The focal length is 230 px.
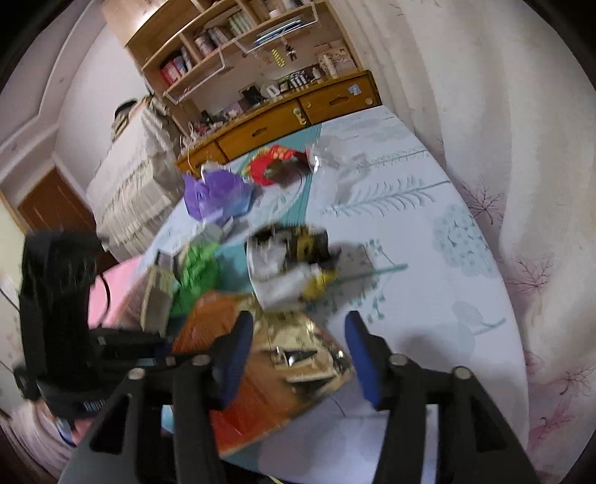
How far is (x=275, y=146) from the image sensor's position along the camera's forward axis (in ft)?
1.25

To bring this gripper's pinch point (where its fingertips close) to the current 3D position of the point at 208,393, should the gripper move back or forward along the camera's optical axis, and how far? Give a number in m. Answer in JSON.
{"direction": "back", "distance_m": 0.065}

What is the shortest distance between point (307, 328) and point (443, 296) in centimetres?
10.4

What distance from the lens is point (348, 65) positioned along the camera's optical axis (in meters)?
0.91

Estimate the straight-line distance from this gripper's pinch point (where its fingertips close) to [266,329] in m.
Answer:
0.04

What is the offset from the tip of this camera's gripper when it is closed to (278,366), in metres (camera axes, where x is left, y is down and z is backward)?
(0.015, 0.040, -0.016)

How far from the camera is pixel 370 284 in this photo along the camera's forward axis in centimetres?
17.8

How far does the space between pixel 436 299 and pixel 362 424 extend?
10.1 centimetres

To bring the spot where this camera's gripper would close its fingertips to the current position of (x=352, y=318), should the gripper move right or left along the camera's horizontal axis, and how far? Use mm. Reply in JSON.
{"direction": "right", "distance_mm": 26}

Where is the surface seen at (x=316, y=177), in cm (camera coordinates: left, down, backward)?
(-2.7, -11.8, -33.0)

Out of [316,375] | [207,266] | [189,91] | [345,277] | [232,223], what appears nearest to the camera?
[316,375]

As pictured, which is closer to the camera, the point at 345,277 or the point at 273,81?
the point at 345,277

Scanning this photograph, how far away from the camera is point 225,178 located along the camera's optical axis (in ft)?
1.18

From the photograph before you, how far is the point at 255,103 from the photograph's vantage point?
1.22 m

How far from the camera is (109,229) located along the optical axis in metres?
1.58

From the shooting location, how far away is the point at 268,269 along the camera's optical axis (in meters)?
0.16

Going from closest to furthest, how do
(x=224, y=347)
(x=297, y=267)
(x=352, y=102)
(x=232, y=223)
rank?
(x=224, y=347) < (x=297, y=267) < (x=232, y=223) < (x=352, y=102)

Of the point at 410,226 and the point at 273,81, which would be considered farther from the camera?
the point at 273,81

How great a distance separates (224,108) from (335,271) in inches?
62.78

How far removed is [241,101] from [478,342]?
1612 millimetres

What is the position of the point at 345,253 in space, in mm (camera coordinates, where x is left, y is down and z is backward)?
(-44, -3, -211)

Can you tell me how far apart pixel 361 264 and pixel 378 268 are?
0.02 m

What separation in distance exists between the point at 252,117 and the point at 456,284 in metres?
1.10

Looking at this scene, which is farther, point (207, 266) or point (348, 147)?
point (348, 147)

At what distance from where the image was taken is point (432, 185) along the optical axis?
21.4 centimetres

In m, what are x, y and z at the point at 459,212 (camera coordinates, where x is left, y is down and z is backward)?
(-0.154, -0.041, -0.176)

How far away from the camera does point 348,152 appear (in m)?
0.35
